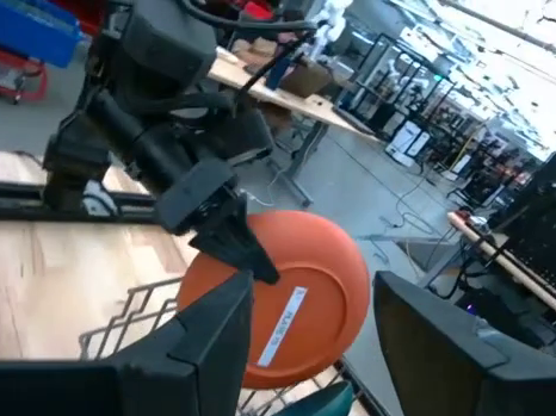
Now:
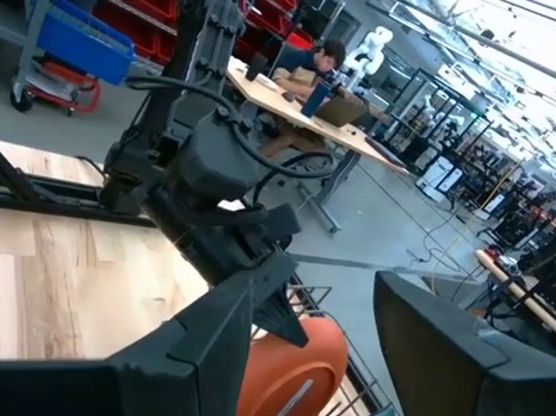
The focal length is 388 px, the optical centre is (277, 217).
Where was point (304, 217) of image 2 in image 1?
[276, 194]
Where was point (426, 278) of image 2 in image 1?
[401, 243]
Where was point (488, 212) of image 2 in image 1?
[456, 173]
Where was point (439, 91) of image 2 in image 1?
[402, 55]
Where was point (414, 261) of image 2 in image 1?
[388, 227]
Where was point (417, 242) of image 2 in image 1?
[389, 208]
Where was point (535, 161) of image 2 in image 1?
[497, 119]
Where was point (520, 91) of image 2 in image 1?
[481, 50]
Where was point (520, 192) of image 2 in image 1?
[485, 151]
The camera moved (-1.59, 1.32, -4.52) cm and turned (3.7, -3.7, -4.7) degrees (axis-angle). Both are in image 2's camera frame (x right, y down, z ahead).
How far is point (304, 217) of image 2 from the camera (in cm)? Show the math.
In image 1: (276, 194)
Lens distortion: small
With the camera's turn undone = (276, 194) rotated by (-3.7, 3.7, 4.7) degrees = (302, 220)
Shift in y = 220 - 217 = 3 px, too small to triangulate
Depth ≈ 328.7 cm
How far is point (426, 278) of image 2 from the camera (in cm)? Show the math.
In image 1: (401, 243)
Lens distortion: small
With the camera's turn undone = (401, 243) rotated by (-3.7, 3.7, 4.7) degrees = (427, 281)
Shift in y = 281 - 278 = 3 px, too small to triangulate
Depth ≈ 373.0 cm
